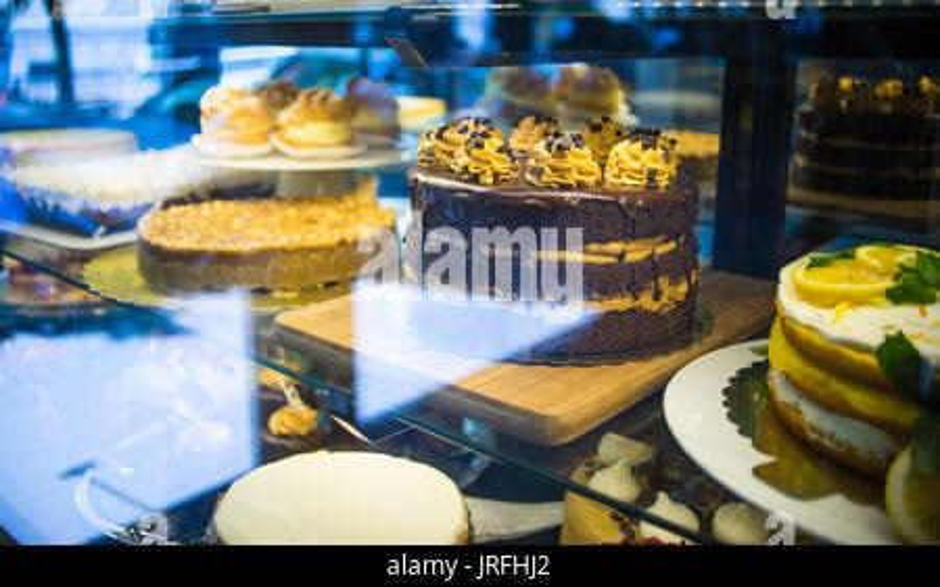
* **depth diff the cupcake with cream topping at (232, 124) - point (769, 147) (inches):** 8
* **distance from camera to the white frosted cake at (343, 504) (inches):** 41
* **the almond topped tart at (260, 243) farther than the white ceramic plate at (742, 456) by (inches):** 18
* **lens-to-round cake on glass shelf at (560, 230) distance (inches):** 41
* **point (143, 103) distance from lens (inches):** 54
